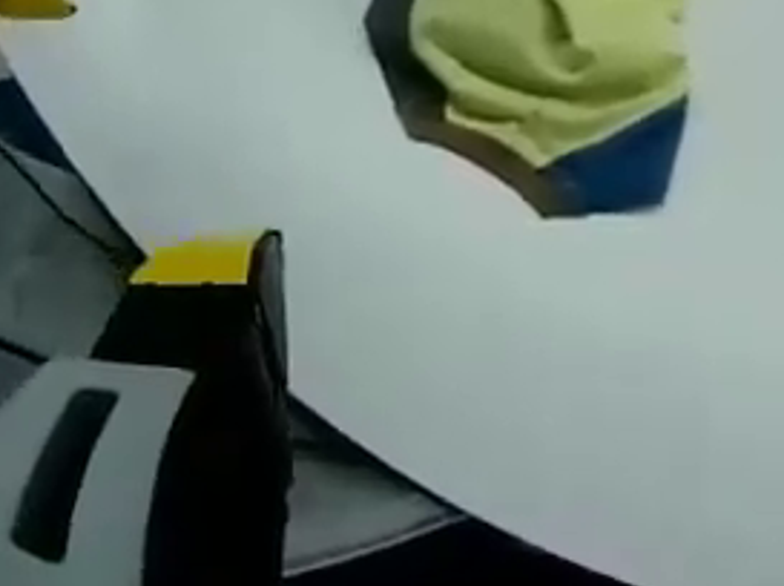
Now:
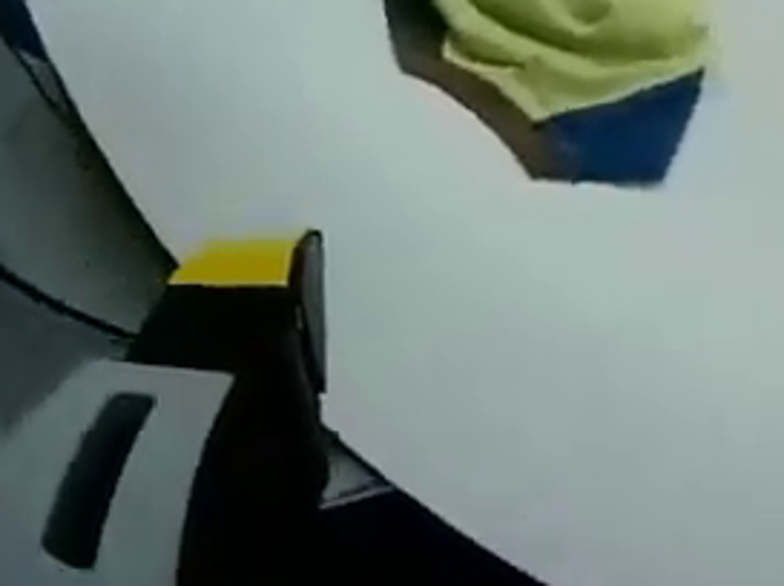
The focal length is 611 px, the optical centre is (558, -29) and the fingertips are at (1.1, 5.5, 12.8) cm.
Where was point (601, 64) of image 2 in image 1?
[592, 106]
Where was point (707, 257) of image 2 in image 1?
[715, 266]
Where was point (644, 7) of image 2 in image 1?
[623, 48]
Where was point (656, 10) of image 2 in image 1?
[634, 49]
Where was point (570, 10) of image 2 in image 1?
[556, 61]
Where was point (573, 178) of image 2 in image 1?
[580, 213]
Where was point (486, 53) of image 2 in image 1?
[485, 111]
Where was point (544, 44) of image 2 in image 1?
[537, 96]
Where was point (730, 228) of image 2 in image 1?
[739, 237]
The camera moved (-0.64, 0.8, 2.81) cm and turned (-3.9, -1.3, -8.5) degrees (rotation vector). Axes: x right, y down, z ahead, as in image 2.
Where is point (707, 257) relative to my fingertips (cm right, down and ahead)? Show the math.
Match in image 1: (715, 266)
Lens distortion: too large to triangulate
Depth by eye ≈ 25.7 cm
Right of the camera ≈ 7.0 cm
Down from the camera ≈ 13.3 cm
Offset = (right, down, depth) - fingertips = (7.0, 13.3, 25.7) - (1.1, 5.5, 12.8) = (5.9, 7.8, 12.9) cm
Between the fingers? no
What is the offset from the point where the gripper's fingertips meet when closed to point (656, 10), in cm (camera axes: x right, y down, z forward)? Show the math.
Match in image 1: (634, 49)
Lens distortion: small
Without the rotation = (634, 49) rotated by (3.9, 1.3, 8.5) degrees = (638, 19)
Parallax in x = 638 - 656 = -18 px
Pixels from centre = 638 - 558 = 80 px
Depth = (focal length × move right - pixels from centre × move ahead) / parallax = (611 × (-0.64) - 80 × 2.81) / (-18) = (-391.04 - 224.8) / (-18) = -615.84 / (-18) = 34.2 cm
Right of the camera = (x - centre x) × depth / focal length = (656 - 558) × 34.2 / 611 = 5.5 cm
Down from the camera = (y - centre y) × depth / focal length = (10 - (-29)) × 34.2 / 611 = 2.2 cm
Offset = (right, down, depth) - fingertips = (5.5, 2.2, 34.2) - (1.1, 5.5, 12.8) = (4.4, -3.3, 21.4) cm
Between the fingers? no
